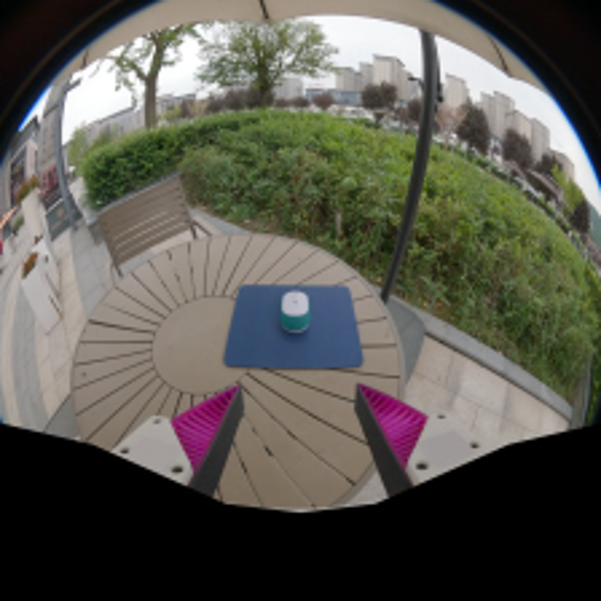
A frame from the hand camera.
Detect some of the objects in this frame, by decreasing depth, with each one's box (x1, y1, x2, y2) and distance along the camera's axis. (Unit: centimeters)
- wooden chair: [97, 174, 217, 276]; 92.9 cm
- blue placemat: [225, 284, 362, 370]; 44.4 cm

